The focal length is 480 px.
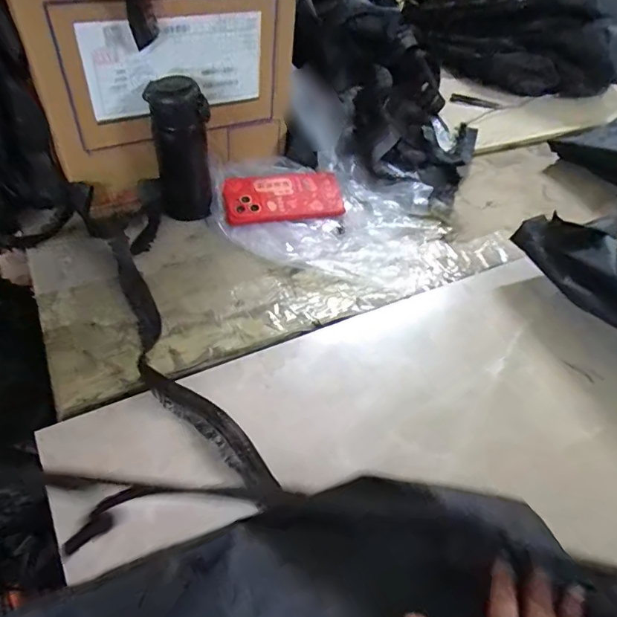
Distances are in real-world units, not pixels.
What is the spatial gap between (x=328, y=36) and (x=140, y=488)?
2.516 ft

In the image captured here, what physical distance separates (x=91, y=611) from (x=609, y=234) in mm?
584

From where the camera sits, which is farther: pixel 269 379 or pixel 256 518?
pixel 269 379

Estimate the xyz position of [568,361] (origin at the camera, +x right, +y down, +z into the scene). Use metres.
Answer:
(0.283, 0.058, 0.517)

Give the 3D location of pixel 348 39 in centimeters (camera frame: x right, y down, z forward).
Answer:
(6.2, -41.8, 76.8)

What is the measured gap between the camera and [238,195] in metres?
0.649

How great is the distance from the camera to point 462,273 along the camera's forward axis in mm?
610

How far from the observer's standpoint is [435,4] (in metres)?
1.059

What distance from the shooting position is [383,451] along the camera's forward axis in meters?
0.430

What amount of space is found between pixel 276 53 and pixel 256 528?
55.9 cm

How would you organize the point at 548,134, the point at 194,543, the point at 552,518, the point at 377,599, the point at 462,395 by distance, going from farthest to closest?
the point at 548,134 > the point at 462,395 > the point at 552,518 > the point at 377,599 > the point at 194,543

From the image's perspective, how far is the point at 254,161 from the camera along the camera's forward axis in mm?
709

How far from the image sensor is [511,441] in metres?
0.440

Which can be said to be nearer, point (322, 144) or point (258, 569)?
point (258, 569)

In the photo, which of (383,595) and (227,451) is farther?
(227,451)

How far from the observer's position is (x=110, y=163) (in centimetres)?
60.1

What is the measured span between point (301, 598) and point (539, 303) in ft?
1.414

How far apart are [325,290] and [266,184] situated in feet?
0.634

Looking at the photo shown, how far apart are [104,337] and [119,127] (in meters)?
0.263

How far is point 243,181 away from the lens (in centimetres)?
67.0

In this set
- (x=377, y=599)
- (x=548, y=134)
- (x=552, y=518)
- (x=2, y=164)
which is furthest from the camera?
(x=548, y=134)

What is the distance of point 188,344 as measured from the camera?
0.502 meters

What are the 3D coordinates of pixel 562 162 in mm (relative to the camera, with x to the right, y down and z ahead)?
(436, -249, 837)
